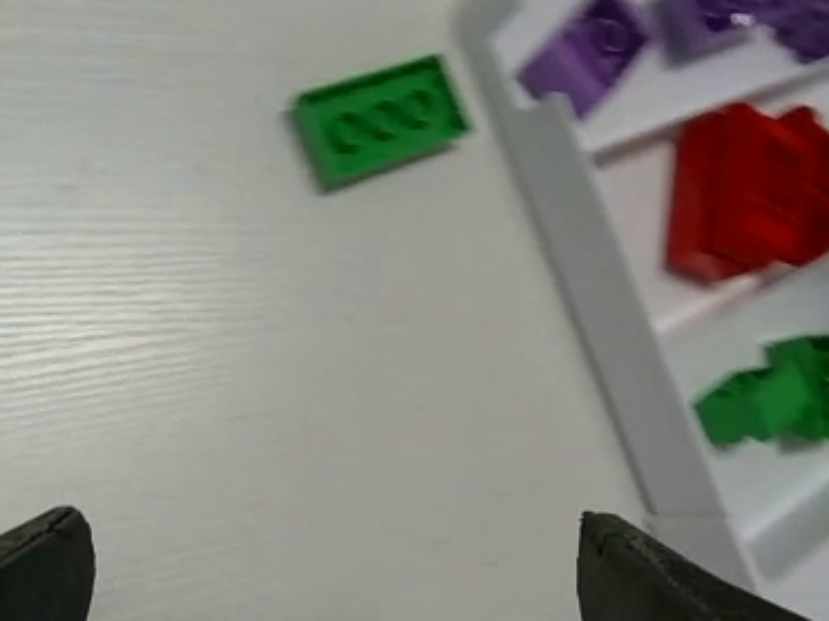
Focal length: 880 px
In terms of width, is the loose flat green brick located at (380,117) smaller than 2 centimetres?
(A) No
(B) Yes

A

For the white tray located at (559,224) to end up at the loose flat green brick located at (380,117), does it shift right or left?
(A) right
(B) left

B

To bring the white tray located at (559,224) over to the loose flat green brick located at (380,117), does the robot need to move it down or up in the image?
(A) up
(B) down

A

